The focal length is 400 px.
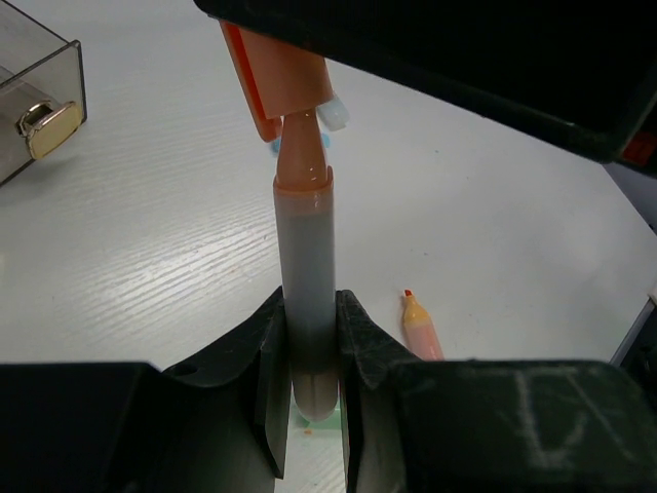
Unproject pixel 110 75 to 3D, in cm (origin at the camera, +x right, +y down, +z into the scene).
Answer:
(-16.5, -13.2, 29.6)

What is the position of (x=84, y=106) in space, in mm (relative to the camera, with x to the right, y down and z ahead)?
(-163, -96, 262)

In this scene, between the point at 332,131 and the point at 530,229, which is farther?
the point at 530,229

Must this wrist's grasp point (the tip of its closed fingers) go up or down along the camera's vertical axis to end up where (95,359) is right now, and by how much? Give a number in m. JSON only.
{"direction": "down", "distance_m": 0.044}

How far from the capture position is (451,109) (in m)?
0.473

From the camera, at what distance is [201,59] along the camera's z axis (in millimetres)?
340

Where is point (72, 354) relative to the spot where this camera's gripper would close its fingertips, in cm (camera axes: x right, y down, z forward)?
(-13.6, 4.0, 6.8)

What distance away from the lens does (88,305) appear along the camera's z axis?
230mm

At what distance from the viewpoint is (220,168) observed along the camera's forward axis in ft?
0.997

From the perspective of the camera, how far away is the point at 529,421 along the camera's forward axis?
0.032m

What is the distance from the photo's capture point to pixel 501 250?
1.333ft

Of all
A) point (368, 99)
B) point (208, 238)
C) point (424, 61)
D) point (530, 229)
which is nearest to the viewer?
point (424, 61)

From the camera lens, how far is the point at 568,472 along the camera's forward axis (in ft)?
0.097

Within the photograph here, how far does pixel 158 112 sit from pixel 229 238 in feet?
0.372

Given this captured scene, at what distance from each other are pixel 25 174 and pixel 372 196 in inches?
9.94

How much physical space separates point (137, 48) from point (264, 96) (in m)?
0.299

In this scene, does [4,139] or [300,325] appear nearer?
[300,325]

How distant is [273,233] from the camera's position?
0.301 m

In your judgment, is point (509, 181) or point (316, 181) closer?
point (316, 181)

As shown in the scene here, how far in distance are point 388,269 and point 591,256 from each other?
0.980ft

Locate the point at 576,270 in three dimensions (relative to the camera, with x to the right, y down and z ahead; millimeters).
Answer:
(276, 21, 448)

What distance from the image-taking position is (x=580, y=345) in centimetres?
40.0

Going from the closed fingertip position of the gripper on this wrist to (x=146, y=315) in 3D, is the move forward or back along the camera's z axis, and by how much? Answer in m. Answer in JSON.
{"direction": "forward", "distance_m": 0.092}

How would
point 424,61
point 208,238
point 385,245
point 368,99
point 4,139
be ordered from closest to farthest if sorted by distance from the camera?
point 424,61, point 4,139, point 208,238, point 385,245, point 368,99

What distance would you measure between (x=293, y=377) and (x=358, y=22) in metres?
0.070

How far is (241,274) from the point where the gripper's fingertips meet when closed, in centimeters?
14.0

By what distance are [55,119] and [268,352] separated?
218mm
